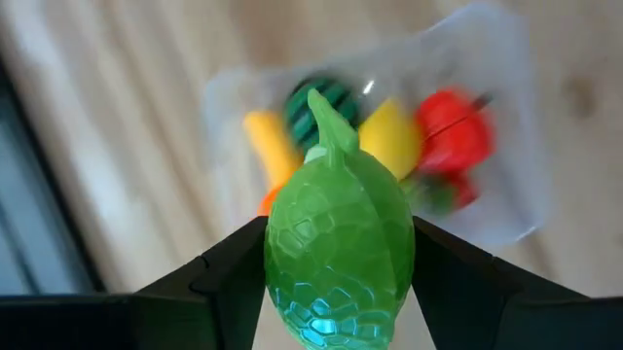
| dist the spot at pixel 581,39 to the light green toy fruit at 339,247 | 10.9 in |
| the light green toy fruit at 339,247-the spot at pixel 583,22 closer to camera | The light green toy fruit at 339,247 |
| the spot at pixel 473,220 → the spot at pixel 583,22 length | 6.6 in |
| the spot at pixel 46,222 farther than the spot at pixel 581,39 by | 4.1 in |
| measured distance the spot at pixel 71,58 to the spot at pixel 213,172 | 7.6 in |
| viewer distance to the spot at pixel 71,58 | 12.5 in |
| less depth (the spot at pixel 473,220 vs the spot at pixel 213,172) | The spot at pixel 473,220 |
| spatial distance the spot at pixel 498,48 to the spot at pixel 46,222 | 18.4 in |
